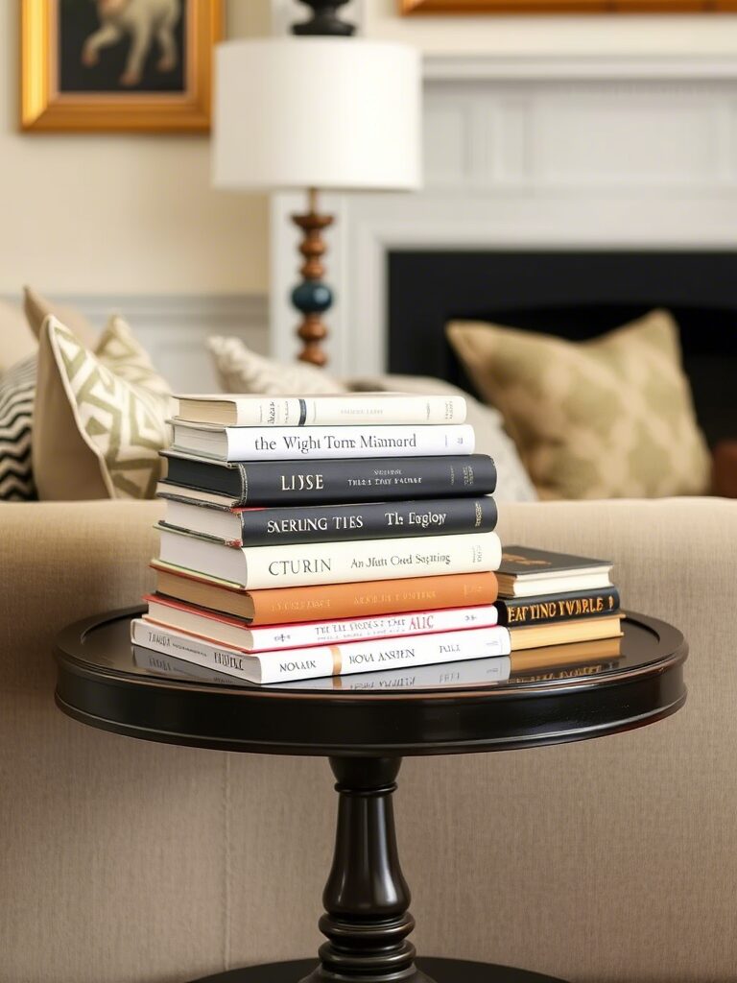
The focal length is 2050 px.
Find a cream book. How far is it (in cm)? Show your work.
Location: (332, 558)
Endpoints: (164, 561), (500, 558)
Size in pixels = √((500 - 164)² + (561 - 558)²) = 336 px
Real size ≈ 24.5 cm
Depth = focal length × real size / size in pixels = 2050 × 24.5 / 336 = 149.5 cm
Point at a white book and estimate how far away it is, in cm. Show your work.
Location: (322, 654)
Endpoints: (133, 642), (508, 651)
Size in pixels = √((508 - 133)² + (651 - 642)²) = 375 px
Real size ≈ 27.0 cm
Depth = focal length × real size / size in pixels = 2050 × 27.0 / 375 = 147.6 cm
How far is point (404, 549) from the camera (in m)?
1.50
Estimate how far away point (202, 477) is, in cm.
150.1
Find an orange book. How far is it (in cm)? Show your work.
Location: (325, 595)
Endpoints: (157, 591), (493, 595)
Size in pixels = √((493 - 157)² + (595 - 591)²) = 336 px
Real size ≈ 24.4 cm
Depth = focal length × real size / size in pixels = 2050 × 24.4 / 336 = 148.9 cm
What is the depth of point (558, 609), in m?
1.54
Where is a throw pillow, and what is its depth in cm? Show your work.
Location: (592, 407)
Endpoints: (449, 338), (708, 460)
Size in pixels = √((708 - 449)² + (460 - 338)²) = 286 px
Real size ≈ 45.3 cm
Depth = focal length × real size / size in pixels = 2050 × 45.3 / 286 = 324.7 cm
